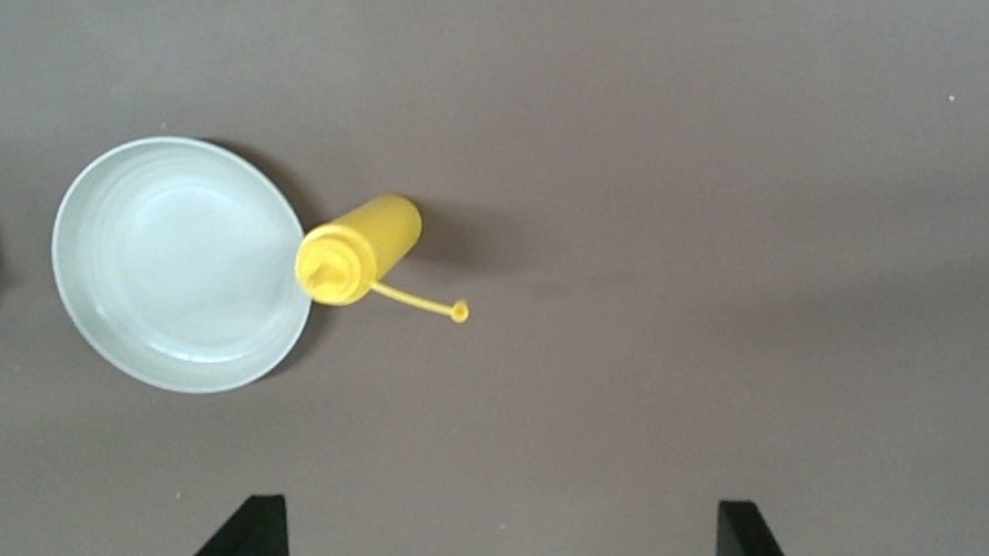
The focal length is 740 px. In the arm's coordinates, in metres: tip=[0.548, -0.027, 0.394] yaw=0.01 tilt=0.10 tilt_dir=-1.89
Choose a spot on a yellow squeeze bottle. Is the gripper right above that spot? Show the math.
Yellow squeeze bottle: pixel (344, 257)
Spot straight below the gripper: (554, 218)
Offset right in the picture ≈ -0.115 m
Offset up in the picture ≈ 0.002 m
Picture right, in the arm's axes = (cos(yaw), sin(yaw)) = (cos(0.01), sin(0.01)) = (1.000, 0.010)
Picture up, in the arm's axes = (-sin(yaw), cos(yaw)) = (-0.010, 1.000)
Move = offset right × picture right + offset up × picture up = -0.115 × (1.000, 0.010) + 0.002 × (-0.010, 1.000) = (-0.115, 0.001) m
New position = tip + move = (0.548, -0.027) + (-0.115, 0.001) = (0.433, -0.026) m
Length of the move = √((-0.115)² + 0.001²) = 0.115 m
Lined up (within 0.02 m)? 0.115 ≥ 0.02, so no
